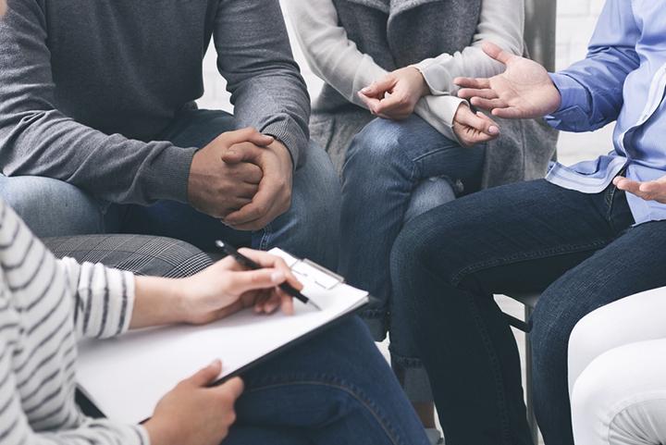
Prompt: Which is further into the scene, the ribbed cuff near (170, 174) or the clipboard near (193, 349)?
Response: The ribbed cuff.

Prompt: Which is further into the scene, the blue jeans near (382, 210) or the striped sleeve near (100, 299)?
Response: The blue jeans.

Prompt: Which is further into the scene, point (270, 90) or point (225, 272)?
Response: Point (270, 90).

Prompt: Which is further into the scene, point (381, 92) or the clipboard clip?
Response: Point (381, 92).

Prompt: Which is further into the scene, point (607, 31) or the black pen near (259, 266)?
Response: Point (607, 31).

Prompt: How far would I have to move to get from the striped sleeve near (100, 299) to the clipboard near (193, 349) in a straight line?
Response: 0.11 meters.

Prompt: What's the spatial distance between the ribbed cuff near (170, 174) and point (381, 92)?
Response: 0.39 meters.

